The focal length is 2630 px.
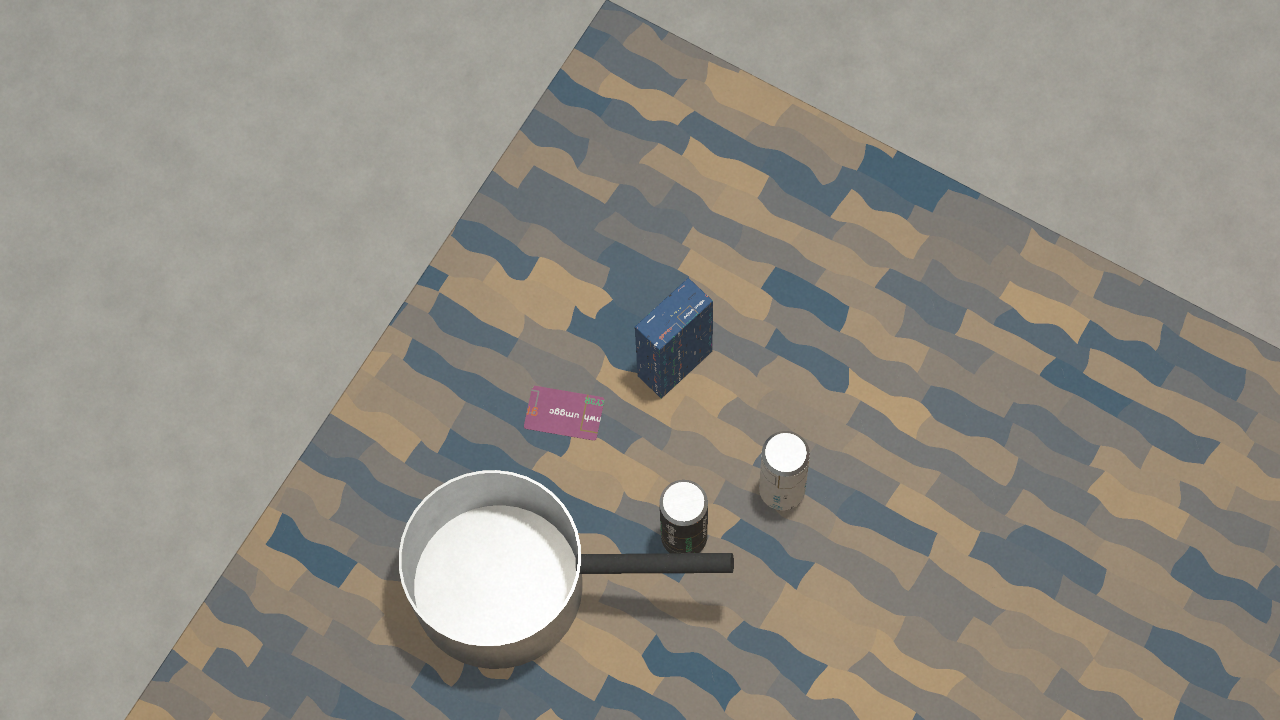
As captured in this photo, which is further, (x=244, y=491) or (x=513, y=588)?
(x=244, y=491)

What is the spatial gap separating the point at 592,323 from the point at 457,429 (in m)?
0.203

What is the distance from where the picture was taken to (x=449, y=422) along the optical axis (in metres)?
3.054

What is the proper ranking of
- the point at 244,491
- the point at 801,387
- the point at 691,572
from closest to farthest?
the point at 691,572 < the point at 801,387 < the point at 244,491

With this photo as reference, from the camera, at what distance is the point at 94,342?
12.838ft

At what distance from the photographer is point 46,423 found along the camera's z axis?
387.0cm

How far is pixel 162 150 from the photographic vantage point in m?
4.021

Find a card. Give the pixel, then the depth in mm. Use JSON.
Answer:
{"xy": [564, 413], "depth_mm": 3054}

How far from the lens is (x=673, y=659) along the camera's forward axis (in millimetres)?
2950

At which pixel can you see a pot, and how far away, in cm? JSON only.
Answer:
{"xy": [508, 568], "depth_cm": 298.7}

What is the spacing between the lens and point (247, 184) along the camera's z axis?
13.118ft

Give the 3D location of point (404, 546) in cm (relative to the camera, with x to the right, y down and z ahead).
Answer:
(-25.9, 20.5, 289.4)

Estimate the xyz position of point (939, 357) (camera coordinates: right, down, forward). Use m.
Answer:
(0.349, -0.003, 3.070)

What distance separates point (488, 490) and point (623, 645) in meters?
0.231

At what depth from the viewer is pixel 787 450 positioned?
9.490 ft

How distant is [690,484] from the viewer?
2.881 m

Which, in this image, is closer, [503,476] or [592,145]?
[503,476]

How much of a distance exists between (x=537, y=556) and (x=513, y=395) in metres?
0.199

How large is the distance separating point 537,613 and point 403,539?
188 millimetres
